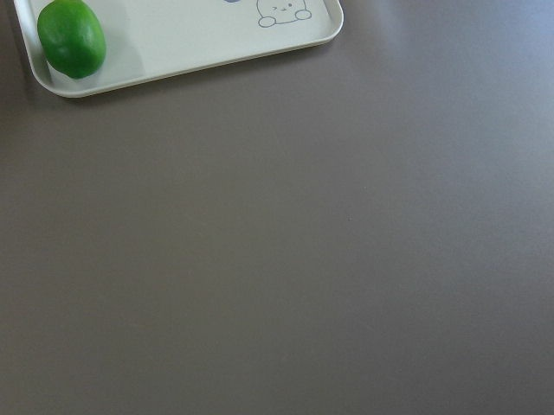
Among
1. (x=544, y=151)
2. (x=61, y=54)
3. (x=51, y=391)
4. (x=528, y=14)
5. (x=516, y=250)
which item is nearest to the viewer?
(x=51, y=391)

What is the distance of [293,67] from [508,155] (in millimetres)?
251

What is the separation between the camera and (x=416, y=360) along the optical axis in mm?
369

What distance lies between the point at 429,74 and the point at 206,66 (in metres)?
0.240

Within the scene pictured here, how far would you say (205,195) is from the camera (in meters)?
0.366

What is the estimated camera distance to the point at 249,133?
1.268ft

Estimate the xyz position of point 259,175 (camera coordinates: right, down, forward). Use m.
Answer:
(-0.017, -0.032, 0.380)

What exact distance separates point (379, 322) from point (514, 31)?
37.8 cm

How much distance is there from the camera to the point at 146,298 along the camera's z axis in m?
0.339

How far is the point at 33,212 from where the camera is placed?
1.108ft

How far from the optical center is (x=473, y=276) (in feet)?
1.301

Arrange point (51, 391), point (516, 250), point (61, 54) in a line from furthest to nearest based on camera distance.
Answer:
point (516, 250), point (61, 54), point (51, 391)

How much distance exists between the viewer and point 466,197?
41.3 centimetres

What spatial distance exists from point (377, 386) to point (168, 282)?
0.679 feet

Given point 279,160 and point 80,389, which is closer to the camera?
point 80,389

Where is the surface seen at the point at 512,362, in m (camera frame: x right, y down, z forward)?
(0.227, 0.148, 0.385)

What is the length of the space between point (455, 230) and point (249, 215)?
208 mm

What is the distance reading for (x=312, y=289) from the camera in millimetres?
366

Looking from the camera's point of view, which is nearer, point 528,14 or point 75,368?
point 75,368

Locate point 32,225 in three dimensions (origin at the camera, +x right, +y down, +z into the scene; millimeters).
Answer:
(-205, 13, 335)

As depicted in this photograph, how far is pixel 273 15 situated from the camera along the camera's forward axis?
1.359ft

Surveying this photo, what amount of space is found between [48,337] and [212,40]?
11.97 inches

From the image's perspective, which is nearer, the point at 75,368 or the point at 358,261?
the point at 75,368
